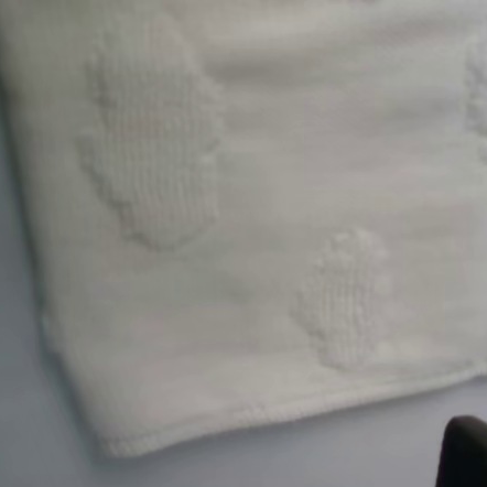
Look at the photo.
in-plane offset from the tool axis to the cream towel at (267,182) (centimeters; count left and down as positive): -2.0, -3.4
